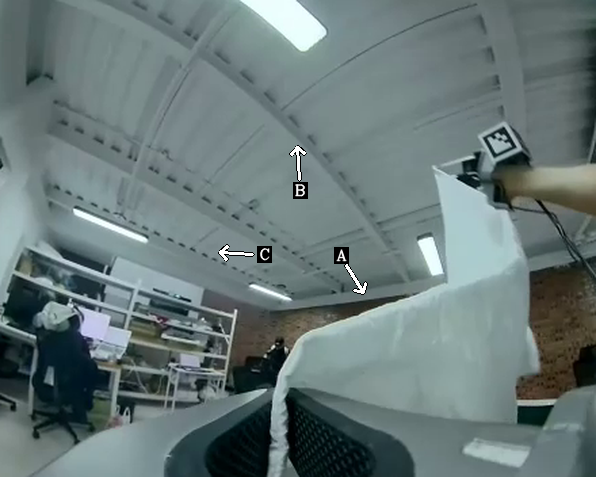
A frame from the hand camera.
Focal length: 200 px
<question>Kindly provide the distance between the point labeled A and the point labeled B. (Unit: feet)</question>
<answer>11</answer>
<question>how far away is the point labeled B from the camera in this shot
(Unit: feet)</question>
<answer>5</answer>
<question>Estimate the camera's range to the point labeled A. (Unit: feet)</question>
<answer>13</answer>
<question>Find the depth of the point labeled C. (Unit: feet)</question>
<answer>12</answer>
